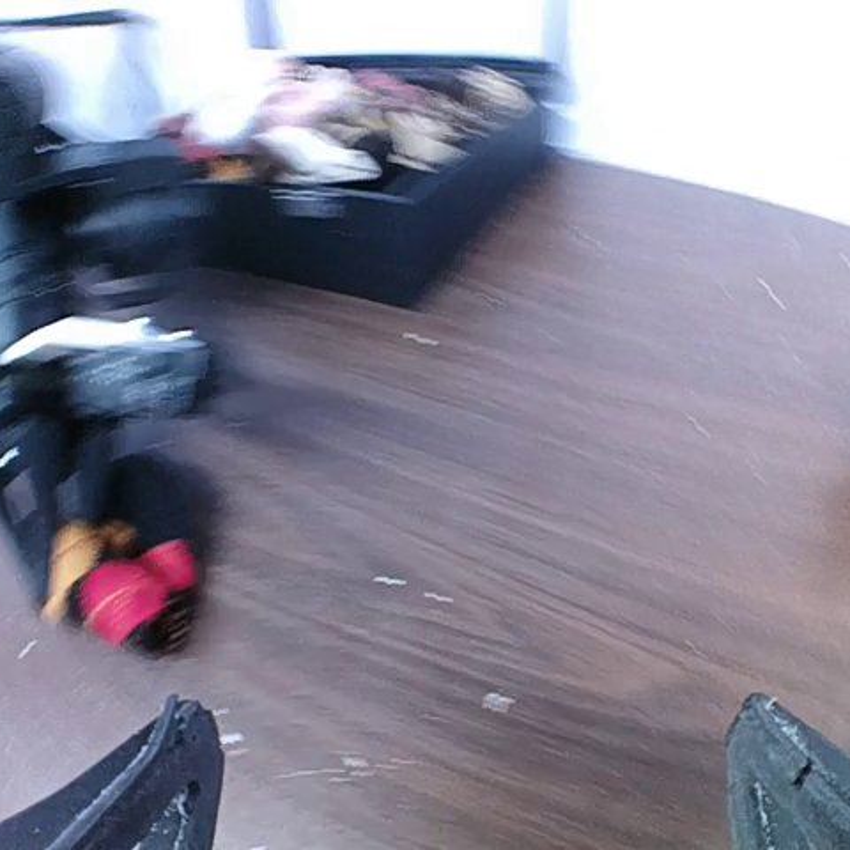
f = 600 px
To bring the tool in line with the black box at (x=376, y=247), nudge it left.
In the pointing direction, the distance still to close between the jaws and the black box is 28.3 centimetres.
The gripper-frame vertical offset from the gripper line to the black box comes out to 4.5 centimetres up.
